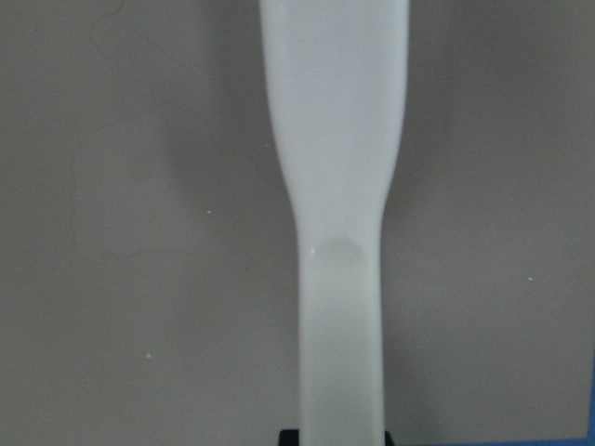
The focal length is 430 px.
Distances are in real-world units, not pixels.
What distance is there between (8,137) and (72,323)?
0.109m

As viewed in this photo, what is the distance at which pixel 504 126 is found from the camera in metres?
0.205

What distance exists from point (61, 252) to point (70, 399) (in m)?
0.098

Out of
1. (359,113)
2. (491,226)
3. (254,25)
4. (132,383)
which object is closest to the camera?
(359,113)

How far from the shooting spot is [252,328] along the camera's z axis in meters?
0.245

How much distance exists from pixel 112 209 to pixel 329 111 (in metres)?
0.137

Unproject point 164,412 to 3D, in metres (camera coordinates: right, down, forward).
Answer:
(-0.083, 0.118, 0.266)

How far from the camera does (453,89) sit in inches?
7.95

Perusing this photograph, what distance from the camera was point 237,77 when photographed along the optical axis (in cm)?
20.7

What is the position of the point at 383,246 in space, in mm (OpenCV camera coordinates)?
(45, 13, 227)

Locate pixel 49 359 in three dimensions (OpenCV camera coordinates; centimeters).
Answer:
(-15.1, 8.4, 26.1)

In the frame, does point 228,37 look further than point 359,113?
Yes

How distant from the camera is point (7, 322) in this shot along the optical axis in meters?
0.256

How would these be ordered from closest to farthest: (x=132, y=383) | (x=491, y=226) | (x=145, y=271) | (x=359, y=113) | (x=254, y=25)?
(x=359, y=113) < (x=254, y=25) < (x=491, y=226) < (x=145, y=271) < (x=132, y=383)

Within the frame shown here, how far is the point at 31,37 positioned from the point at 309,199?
0.529 feet

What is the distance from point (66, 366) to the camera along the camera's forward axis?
0.858 feet

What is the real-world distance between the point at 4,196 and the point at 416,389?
25.5cm

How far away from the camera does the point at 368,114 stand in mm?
161

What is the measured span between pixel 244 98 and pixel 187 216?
69mm

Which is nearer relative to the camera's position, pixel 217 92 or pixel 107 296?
pixel 217 92

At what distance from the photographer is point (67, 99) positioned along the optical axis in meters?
0.215

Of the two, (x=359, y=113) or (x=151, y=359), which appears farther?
(x=151, y=359)

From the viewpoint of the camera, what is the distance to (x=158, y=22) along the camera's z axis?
0.201 meters
